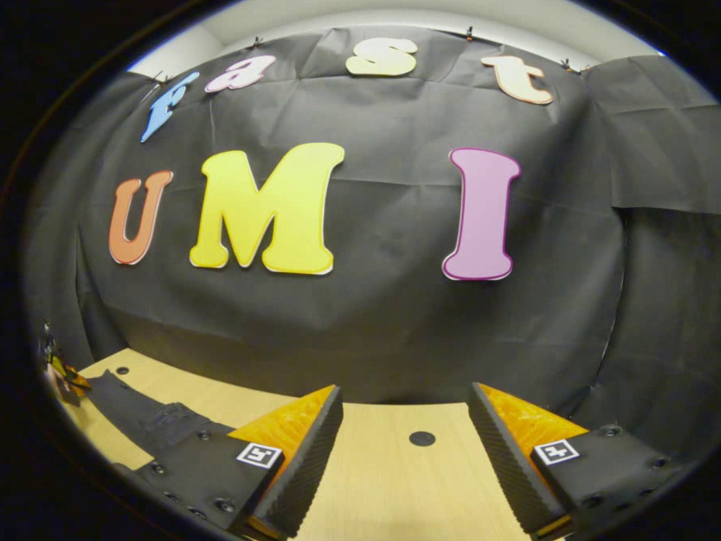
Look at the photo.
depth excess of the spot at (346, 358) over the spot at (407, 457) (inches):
8.1
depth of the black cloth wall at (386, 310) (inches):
21.7
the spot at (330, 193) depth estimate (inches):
21.6
